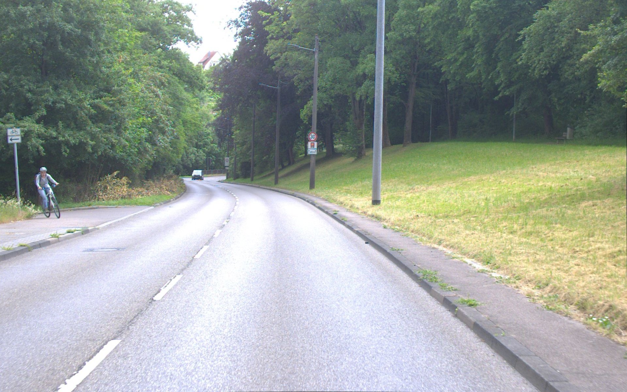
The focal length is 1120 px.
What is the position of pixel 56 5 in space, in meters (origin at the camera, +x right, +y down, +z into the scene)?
(-10.42, -7.58, 45.80)

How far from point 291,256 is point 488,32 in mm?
52184

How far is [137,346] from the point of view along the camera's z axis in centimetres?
968

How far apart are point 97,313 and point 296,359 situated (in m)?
3.50

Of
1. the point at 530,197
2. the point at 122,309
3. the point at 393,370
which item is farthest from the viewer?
the point at 530,197

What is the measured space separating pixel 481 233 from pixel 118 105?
89.0 feet

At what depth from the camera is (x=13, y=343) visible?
32.1ft

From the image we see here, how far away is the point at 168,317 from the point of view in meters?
11.7

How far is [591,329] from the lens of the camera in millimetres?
10124

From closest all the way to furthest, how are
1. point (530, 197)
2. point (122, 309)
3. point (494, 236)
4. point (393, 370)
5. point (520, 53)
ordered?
point (393, 370)
point (122, 309)
point (494, 236)
point (530, 197)
point (520, 53)

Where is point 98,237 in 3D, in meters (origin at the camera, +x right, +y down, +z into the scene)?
(-4.88, 1.03, 25.64)

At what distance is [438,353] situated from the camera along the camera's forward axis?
9.55 metres

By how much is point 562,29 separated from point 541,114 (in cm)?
1174

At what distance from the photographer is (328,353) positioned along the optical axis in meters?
9.42

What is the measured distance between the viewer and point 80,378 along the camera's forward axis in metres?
8.23

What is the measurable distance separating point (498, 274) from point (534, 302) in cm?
320

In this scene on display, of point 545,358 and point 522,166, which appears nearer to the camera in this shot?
point 545,358

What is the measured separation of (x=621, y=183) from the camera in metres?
30.2

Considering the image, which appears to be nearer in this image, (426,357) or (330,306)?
(426,357)

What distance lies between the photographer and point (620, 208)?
22963mm

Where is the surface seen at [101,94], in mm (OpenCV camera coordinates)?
(-8855, -4078, 47183)

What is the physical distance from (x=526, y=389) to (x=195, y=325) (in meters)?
4.16

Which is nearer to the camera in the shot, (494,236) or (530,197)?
(494,236)
